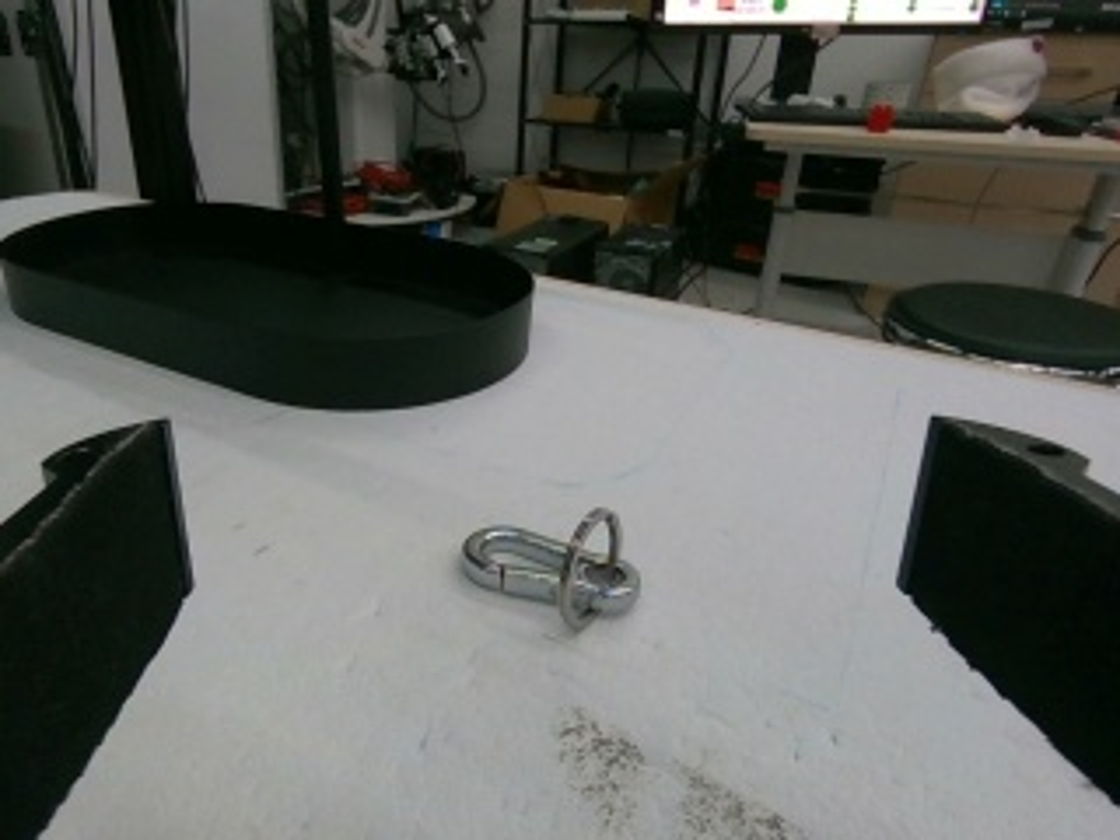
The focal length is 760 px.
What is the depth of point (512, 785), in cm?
14.8
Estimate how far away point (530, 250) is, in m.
1.648
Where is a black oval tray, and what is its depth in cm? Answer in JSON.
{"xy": [320, 313], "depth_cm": 38.9}
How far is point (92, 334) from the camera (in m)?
0.345
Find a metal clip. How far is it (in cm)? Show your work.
Pixel: (519, 565)
Endpoints: (484, 586), (626, 562)
Apparent size = √((626 − 484)² + (586 − 562)²) = 144 px
Physical size ≈ 3.8 cm
Depth = focal length × physical size / apparent size = 760 × 3.8 / 144 = 20.1 cm
